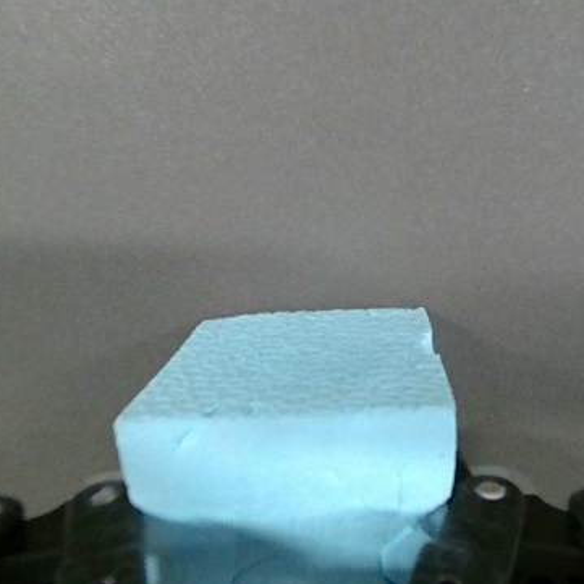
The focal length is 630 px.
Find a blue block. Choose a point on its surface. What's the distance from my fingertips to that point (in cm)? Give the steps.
Where the fingertips would meet: at (316, 462), depth ≈ 16.4 cm
Blue block: at (295, 406), depth ≈ 10.6 cm
Forward = object depth - fingertip depth = 10.6 - 16.4 = -5.8 cm
Right of the fingertips ≈ 0.0 cm
Down from the fingertips ≈ -3.2 cm
Straight-line distance = sqrt(forward^2 + right^2 + down^2) = sqrt((-5.8)^2 + 0.0^2 + (-3.2)^2) = 6.6 cm
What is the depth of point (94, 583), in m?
0.09
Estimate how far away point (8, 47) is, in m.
0.16
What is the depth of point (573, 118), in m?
0.15
